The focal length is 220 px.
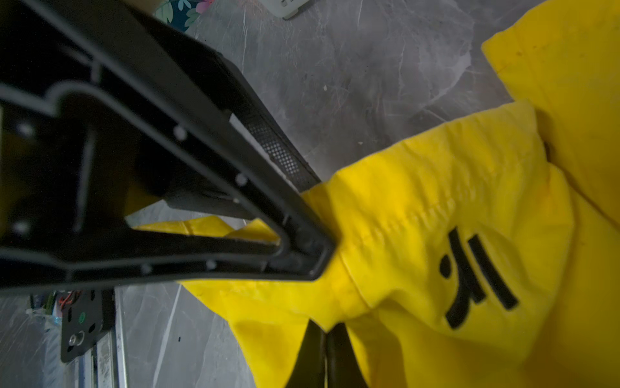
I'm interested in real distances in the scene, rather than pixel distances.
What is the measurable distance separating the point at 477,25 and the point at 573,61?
0.271ft

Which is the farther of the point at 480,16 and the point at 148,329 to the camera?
the point at 148,329

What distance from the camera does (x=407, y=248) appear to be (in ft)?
0.231

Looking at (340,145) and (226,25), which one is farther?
(226,25)

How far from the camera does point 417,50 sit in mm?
185

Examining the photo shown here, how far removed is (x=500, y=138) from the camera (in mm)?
78

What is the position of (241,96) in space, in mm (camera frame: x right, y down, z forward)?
(-34, -35, 89)

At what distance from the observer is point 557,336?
9.1cm

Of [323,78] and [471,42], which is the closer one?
[471,42]

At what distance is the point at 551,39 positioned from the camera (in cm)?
11.8

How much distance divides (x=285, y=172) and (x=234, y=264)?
0.135 feet

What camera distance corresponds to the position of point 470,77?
162mm

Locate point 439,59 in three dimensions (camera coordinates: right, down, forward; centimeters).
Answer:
(9.3, -9.7, 17.5)

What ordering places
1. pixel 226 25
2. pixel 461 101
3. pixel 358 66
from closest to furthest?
pixel 461 101
pixel 358 66
pixel 226 25

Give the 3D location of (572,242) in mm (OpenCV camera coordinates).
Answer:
(107, 22, 93)

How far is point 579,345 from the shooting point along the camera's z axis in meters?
0.088

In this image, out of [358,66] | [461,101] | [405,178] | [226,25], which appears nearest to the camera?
[405,178]

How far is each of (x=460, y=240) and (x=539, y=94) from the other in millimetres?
106

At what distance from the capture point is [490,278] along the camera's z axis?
0.268 feet

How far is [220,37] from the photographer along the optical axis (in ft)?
1.030

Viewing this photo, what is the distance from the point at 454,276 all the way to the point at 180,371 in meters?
0.237

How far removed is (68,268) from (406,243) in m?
0.089

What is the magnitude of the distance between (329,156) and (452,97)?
102 millimetres
